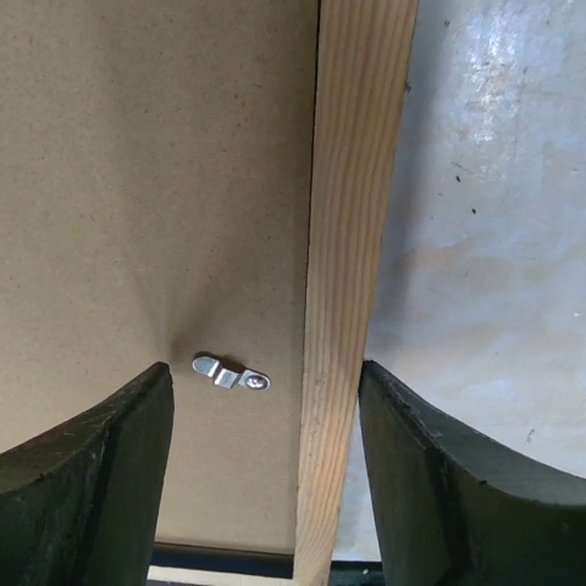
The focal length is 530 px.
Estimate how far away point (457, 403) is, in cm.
17.0
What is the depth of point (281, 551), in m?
0.236
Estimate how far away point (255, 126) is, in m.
0.113
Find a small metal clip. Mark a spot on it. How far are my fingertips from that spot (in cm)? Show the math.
Where the fingertips would meet: pixel (265, 369), depth ≈ 14.9 cm
Small metal clip: pixel (231, 375), depth ≈ 16.2 cm
Ahead = object depth − fingertip depth = 16.2 − 14.9 = 1.3 cm
Right of the fingertips ≈ -1.1 cm
Down from the fingertips ≈ 0.4 cm
Total distance = √(ahead² + right² + down²) = √(1.3² + (-1.1)² + 0.4²) = 1.7 cm
